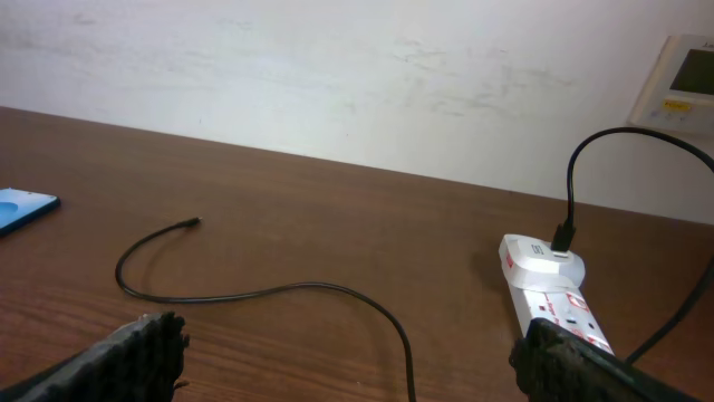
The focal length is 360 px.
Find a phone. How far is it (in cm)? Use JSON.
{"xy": [26, 206], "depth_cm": 40.6}
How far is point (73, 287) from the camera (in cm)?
31.8
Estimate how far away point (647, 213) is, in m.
0.595
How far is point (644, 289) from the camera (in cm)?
41.0
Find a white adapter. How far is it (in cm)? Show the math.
Pixel: (543, 274)
Edge pixels: (515, 308), (578, 287)
Size in pixels = sqrt((578 - 515)^2 + (308 - 287)^2) = 66 px
True size: about 6.4 cm
Distance = focal length * true size / size in pixels = 360 * 6.4 / 66 = 34.9 cm
